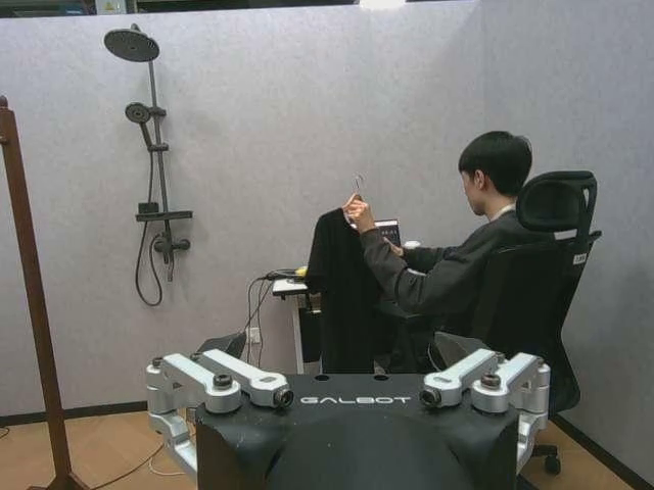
(1) How far is pixel (224, 147) from where the picture was taken?
Solution: 2.21 meters
(2) Need depth of pixel (130, 334) from the camera.
Solution: 2.26 meters
(3) Give the depth of pixel (19, 46) relative to the camera.
Solution: 2.09 meters
(4) What's the distance to pixel (278, 219) from the camera position?
Solution: 2.26 meters
(5) Which is closer: pixel (479, 198), pixel (542, 81)?
Solution: Pixel (479, 198)
(6) depth of pixel (156, 136)
Solution: 2.13 meters
